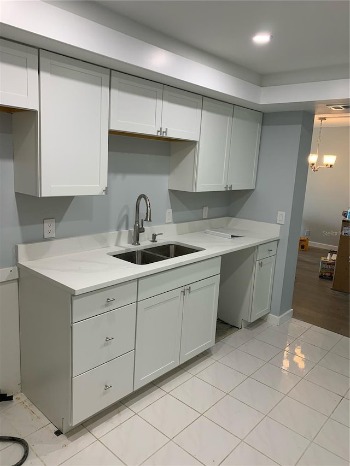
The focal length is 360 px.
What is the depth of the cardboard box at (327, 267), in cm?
529.7
